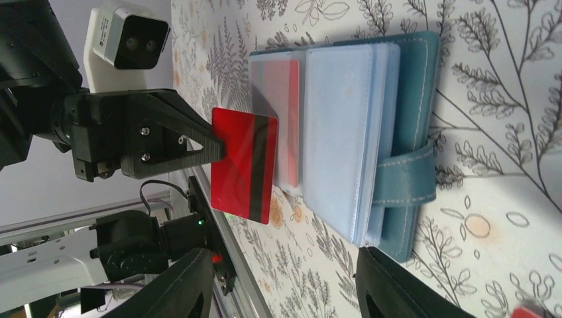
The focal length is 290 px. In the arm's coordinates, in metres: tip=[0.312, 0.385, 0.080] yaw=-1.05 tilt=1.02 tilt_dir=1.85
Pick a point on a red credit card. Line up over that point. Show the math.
Red credit card: at (246, 130)
Going straight down, the gripper lands at: (410, 218)
Gap right in the image ≈ -0.117 m
Gap up in the image ≈ 0.029 m
Image right, in the arm's axes = (cos(yaw), sin(yaw)) = (cos(-1.05), sin(-1.05)) = (0.498, -0.867)
Image up, in the arm's axes = (-sin(yaw), cos(yaw)) = (0.867, 0.498)
Move = gap right · image right + gap up · image up = -0.117 · (0.498, -0.867) + 0.029 · (0.867, 0.498) = (-0.033, 0.116) m
New position = tip + move = (0.312, 0.385) + (-0.033, 0.116) = (0.279, 0.501) m
Distance to move = √((-0.033)² + 0.116²) = 0.121 m
Lined up before moving (within 0.02 m)? 0.121 ≥ 0.02, so no
